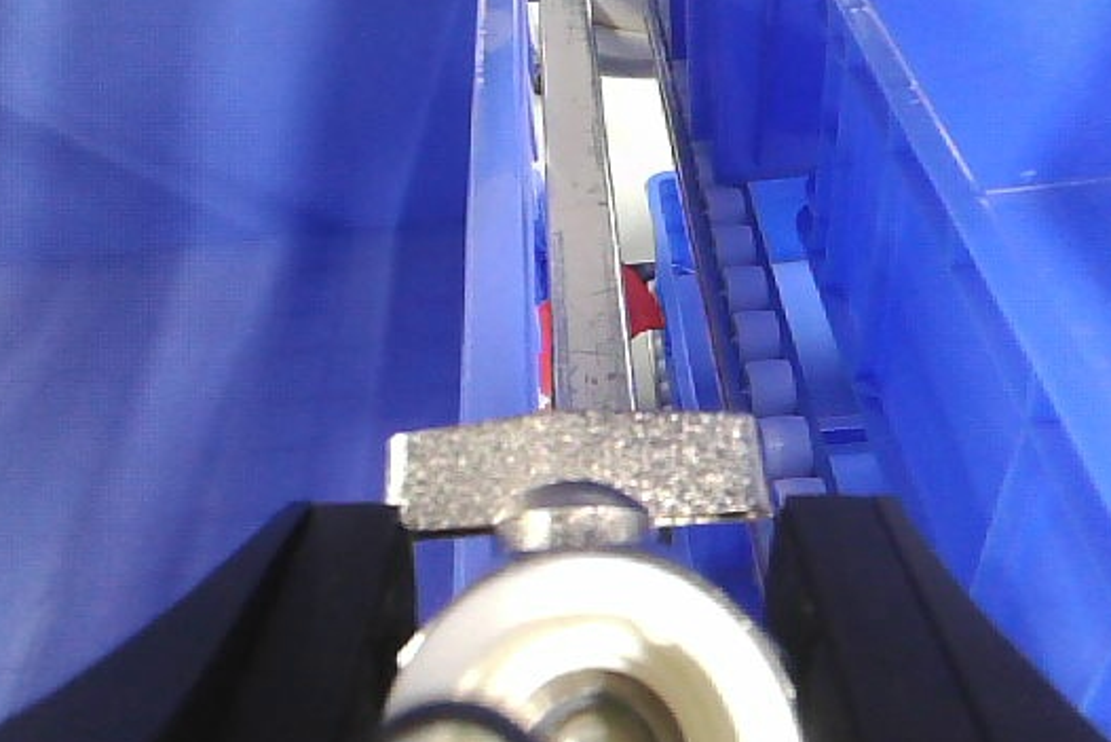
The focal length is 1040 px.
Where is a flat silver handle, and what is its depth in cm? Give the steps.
Location: (577, 468)
Endpoints: (386, 476), (762, 465)
Span in the image = √((762 - 386)² + (476 - 465)²) = 376 px
True span ≈ 4.1 cm
Distance = focal length × true span / span in the image = 1040 × 4.1 / 376 = 11.3 cm
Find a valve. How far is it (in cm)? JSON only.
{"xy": [594, 709], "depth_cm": 9.0}
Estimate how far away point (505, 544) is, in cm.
10.8
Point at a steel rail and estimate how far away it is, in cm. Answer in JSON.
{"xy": [581, 191], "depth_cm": 59.6}
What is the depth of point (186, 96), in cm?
51.9
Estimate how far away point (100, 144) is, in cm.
53.6
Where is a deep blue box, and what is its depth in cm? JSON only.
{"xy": [197, 229], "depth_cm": 57.4}
